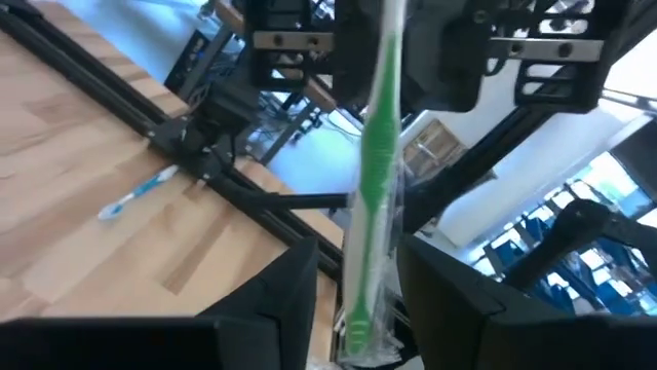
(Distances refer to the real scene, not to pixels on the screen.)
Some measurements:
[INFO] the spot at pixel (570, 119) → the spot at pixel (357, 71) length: 471 cm
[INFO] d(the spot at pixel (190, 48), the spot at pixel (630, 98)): 395 cm
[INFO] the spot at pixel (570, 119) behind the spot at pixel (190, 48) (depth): 167 cm
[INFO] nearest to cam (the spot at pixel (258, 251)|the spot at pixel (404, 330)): the spot at pixel (258, 251)
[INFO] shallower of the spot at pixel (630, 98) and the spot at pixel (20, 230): the spot at pixel (20, 230)
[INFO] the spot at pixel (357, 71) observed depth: 17 cm
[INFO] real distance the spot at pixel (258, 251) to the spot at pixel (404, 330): 34 cm
